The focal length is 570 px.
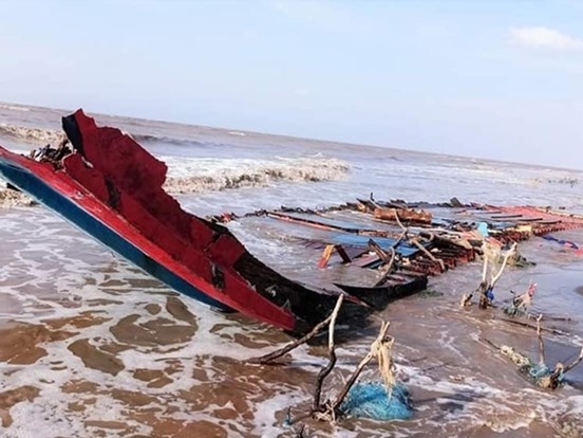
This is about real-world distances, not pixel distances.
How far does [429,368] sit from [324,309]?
1625 mm

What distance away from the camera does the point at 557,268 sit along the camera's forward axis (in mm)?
15590

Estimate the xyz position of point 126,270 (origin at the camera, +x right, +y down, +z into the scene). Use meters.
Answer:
(-3.10, 0.96, 10.71)

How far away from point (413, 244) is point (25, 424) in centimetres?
1166

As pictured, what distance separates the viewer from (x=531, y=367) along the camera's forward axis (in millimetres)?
7656

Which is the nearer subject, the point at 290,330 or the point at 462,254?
the point at 290,330

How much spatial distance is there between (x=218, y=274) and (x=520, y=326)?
5.46 meters

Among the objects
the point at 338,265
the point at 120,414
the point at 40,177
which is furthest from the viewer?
the point at 338,265

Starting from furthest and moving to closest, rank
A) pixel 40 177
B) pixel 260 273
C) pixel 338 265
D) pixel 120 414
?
pixel 338 265 → pixel 260 273 → pixel 40 177 → pixel 120 414

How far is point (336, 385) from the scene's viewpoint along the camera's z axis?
6.64 metres

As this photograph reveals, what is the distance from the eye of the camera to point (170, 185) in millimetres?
23699

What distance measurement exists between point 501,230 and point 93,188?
16665mm

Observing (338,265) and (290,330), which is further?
(338,265)

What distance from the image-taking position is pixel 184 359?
7029 mm

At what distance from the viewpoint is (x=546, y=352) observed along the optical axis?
8.74m

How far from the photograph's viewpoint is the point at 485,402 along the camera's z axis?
21.8ft

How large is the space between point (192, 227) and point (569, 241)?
1702 cm

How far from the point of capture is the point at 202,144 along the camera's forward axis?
58.3 m

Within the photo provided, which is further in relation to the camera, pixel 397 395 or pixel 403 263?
pixel 403 263

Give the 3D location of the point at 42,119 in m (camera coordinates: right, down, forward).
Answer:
(-26.59, -10.67, 60.75)

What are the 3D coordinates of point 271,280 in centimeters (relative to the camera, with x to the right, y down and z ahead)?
(-29, 90, 835)

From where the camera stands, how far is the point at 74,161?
22.2 feet

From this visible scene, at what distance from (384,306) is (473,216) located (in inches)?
629
